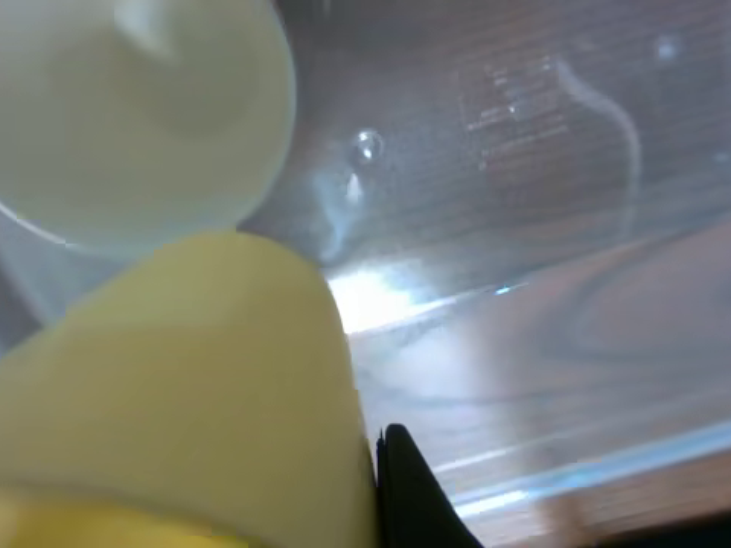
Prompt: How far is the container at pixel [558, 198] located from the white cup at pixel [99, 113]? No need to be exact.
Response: 19 cm.

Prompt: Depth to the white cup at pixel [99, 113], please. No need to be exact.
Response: 19 cm.

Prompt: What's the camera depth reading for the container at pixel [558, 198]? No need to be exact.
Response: 21 cm.

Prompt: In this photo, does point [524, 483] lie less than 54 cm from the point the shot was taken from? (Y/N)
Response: Y.

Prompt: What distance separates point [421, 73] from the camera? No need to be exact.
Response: 19 cm.

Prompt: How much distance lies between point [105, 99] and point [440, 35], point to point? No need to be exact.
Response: 13 cm.

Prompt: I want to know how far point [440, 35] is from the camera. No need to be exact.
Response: 18 cm.

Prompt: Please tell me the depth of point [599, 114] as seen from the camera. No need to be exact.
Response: 20 cm.

